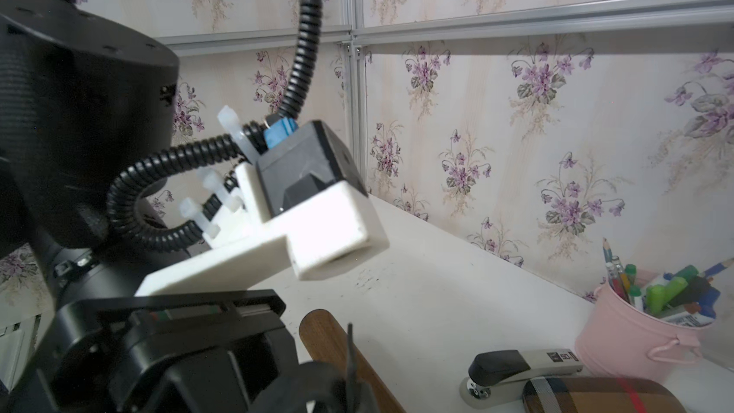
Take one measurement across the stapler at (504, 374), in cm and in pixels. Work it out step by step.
Actual size: about 14.9 cm
Endpoints: (459, 387), (576, 356)
Size in the image = sqrt((576 - 459)^2 + (387 - 356)^2) = 121 px
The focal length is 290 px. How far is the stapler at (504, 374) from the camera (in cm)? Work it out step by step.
Distance = focal length * actual size / size in the image = 290 * 14.9 / 121 = 35.7 cm
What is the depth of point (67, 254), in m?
0.129
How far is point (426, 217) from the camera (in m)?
0.755
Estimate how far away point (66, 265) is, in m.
0.126
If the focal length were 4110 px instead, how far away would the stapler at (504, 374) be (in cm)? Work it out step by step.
Distance = focal length * actual size / size in the image = 4110 * 14.9 / 121 = 506.1 cm
